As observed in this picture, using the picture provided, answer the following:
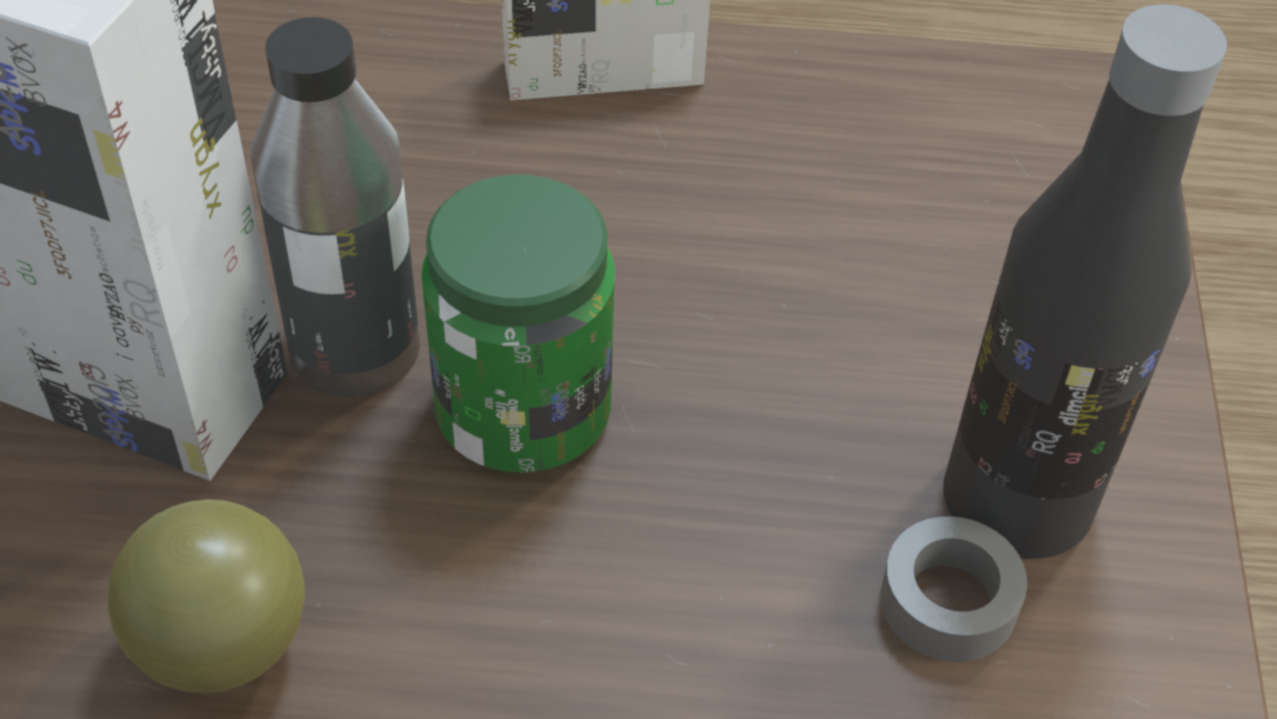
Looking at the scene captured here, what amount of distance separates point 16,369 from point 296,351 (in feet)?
0.351

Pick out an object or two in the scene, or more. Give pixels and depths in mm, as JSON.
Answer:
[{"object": "ball", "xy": [206, 596], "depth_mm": 573}, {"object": "bottle", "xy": [1086, 298], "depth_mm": 556}]

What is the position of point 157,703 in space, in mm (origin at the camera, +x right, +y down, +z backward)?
(-171, 122, -615)

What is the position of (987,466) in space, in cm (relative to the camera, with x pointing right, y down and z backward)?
(12.8, 3.9, -63.7)

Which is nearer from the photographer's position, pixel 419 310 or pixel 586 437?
pixel 586 437

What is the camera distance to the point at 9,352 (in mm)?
666

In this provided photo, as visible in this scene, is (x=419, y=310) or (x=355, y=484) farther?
(x=419, y=310)

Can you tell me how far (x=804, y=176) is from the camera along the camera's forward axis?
2.609 feet

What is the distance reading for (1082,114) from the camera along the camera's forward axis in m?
0.828

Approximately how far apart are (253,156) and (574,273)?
0.126 meters

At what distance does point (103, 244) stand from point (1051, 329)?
31.8 centimetres

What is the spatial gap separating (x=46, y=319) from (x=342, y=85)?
0.145m

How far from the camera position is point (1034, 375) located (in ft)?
1.931

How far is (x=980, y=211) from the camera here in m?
0.784

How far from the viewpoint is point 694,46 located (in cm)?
81.3

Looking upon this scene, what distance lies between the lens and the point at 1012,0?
2188 mm

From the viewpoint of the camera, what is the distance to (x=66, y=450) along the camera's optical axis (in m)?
0.685
